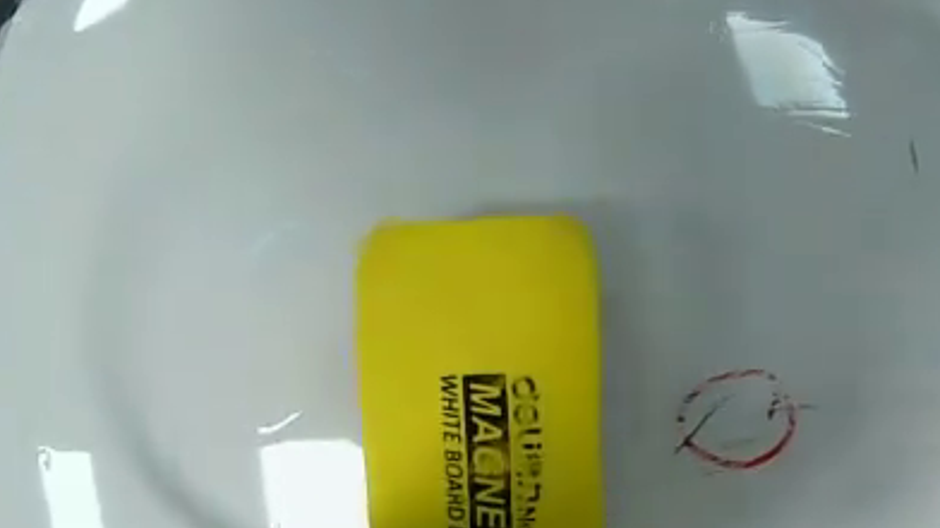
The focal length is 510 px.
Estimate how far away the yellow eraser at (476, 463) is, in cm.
9.4
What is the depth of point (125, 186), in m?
0.143
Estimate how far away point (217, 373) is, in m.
0.137
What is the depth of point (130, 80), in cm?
14.6
